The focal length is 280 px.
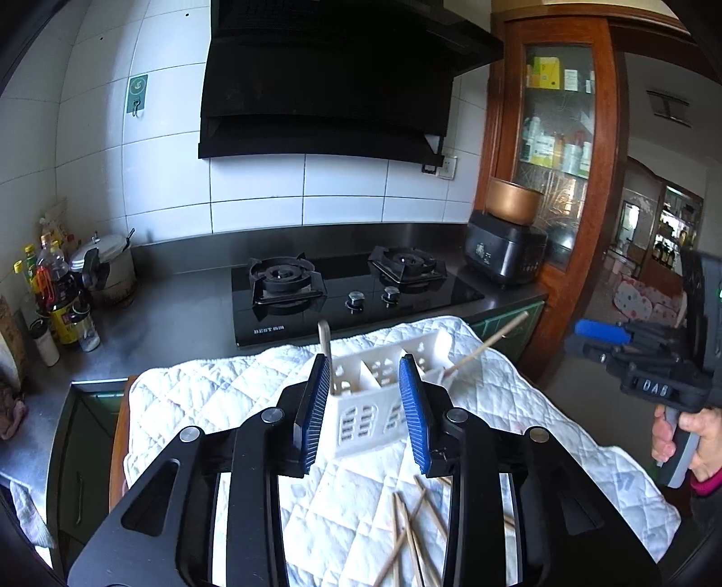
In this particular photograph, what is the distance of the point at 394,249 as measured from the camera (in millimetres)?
1004

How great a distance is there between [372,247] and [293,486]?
0.94 meters

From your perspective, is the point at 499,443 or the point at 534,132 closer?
the point at 499,443

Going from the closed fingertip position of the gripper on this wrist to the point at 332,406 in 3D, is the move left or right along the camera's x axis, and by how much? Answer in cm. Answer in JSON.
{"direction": "left", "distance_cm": 3.3}

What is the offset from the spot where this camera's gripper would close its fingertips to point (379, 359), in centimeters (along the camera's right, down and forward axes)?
(2.0, 5.1, 21.8)

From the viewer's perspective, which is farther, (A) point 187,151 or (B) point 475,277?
(B) point 475,277

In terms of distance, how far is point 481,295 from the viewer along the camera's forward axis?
86.7cm

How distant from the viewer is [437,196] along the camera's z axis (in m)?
1.17

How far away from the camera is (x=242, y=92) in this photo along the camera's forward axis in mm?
592

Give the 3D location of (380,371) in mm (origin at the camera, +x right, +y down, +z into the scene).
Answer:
(21, 106, 359)

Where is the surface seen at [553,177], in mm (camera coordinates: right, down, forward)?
(810, -489, 912)

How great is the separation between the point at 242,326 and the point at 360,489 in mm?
450

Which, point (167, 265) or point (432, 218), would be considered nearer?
point (167, 265)

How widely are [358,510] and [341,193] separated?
3.147ft

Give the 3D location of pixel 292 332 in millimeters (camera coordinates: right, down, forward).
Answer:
(-160, 90, 607)

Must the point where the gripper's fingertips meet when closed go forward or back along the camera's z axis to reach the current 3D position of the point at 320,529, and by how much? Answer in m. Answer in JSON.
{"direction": "forward", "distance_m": 0.103}

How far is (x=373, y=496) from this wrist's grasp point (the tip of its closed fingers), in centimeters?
27.0

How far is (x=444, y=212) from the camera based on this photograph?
4.015 feet

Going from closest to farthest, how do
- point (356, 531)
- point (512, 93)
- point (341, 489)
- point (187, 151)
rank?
1. point (356, 531)
2. point (341, 489)
3. point (187, 151)
4. point (512, 93)

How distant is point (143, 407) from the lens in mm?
327

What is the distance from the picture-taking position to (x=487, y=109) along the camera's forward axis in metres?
1.04

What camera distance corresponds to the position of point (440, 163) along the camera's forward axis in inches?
39.92

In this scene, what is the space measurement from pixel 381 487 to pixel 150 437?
350mm

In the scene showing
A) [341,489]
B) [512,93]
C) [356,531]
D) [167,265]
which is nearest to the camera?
[356,531]

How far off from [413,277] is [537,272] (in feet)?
1.76

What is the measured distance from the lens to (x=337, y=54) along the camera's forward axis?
636mm

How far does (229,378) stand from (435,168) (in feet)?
3.57
